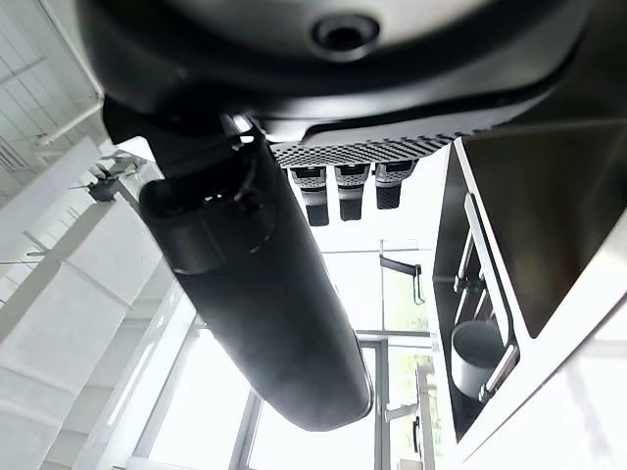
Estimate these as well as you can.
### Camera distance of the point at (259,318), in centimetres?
About 7.1 cm.

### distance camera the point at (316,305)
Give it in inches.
Around 2.9 in.

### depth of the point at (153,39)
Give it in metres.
It's about 0.041 m away.

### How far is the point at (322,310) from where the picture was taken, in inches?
About 3.0 in.

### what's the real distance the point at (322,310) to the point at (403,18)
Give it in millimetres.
Close to 60 mm.

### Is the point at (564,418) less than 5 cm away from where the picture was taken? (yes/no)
no

